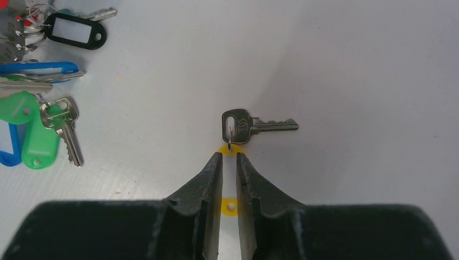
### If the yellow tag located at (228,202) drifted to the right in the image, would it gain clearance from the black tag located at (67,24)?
Yes

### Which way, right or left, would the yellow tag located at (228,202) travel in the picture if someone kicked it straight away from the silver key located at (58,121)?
Right

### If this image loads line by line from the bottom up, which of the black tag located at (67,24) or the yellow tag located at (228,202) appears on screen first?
The yellow tag

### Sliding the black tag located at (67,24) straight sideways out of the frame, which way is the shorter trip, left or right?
Left

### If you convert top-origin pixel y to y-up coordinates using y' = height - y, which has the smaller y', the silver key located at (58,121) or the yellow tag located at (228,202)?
The yellow tag

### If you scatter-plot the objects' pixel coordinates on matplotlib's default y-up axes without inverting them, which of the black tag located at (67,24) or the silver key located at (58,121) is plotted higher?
The silver key

